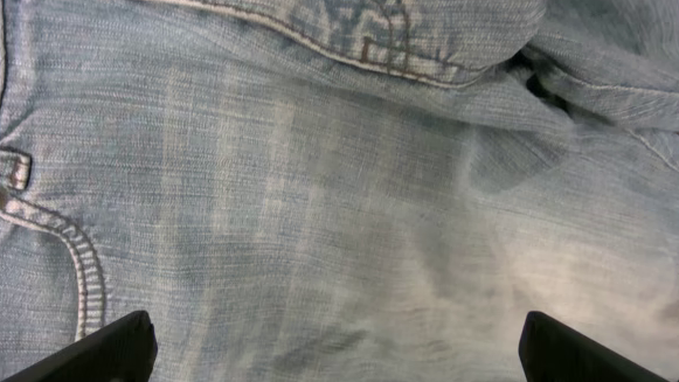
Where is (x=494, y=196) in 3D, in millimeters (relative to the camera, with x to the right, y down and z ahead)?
(87, 3, 212)

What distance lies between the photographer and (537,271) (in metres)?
0.24

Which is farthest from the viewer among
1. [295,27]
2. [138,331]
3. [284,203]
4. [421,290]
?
[421,290]

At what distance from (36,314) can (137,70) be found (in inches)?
4.54

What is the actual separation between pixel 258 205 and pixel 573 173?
0.18 m

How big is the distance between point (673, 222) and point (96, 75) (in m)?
0.35

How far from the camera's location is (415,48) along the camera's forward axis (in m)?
0.17

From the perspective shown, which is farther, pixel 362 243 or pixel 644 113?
pixel 644 113

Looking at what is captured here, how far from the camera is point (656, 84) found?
0.718ft

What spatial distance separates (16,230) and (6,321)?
43 millimetres

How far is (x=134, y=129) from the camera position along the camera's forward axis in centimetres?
15.3

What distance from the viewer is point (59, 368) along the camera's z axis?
64mm

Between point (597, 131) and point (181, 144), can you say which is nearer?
point (181, 144)

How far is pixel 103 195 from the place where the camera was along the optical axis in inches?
6.17

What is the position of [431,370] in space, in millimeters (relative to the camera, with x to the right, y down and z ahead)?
(59, 116, 241)

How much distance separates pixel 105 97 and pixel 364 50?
10.6 cm

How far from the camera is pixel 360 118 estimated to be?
0.581 feet

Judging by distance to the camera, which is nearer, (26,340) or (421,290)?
(26,340)

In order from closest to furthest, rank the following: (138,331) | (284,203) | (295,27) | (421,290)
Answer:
1. (138,331)
2. (295,27)
3. (284,203)
4. (421,290)

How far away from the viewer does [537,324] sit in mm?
88

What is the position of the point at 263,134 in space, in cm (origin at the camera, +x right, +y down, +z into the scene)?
(-3.3, -2.5, 16.7)

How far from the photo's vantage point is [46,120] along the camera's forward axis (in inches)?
5.64

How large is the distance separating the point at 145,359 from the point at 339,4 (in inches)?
5.73
